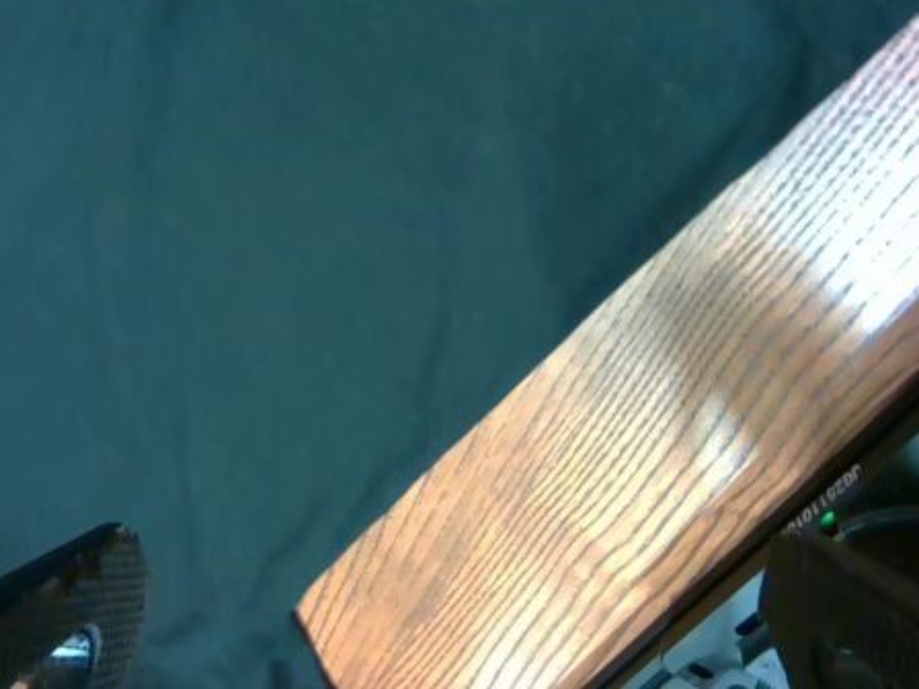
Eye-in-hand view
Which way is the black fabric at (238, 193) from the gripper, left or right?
left
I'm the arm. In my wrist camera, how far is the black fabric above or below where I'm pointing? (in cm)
0.5 up
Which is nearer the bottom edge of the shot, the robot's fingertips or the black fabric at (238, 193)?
the robot's fingertips
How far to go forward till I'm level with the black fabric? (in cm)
19.2
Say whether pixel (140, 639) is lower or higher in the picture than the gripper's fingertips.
lower
